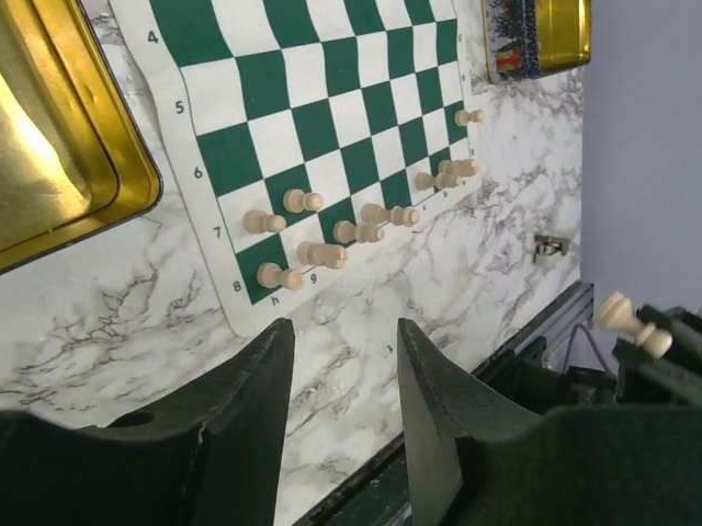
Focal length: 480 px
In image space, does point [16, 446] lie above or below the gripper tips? below
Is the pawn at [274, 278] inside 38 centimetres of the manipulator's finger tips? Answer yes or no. yes
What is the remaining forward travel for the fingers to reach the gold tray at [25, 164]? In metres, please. 0.090 metres
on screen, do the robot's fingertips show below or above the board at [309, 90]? below
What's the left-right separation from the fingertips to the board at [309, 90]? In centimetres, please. left: 3.1 centimetres
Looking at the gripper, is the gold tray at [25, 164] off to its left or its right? left
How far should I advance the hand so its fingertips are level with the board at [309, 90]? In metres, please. 0.224 metres
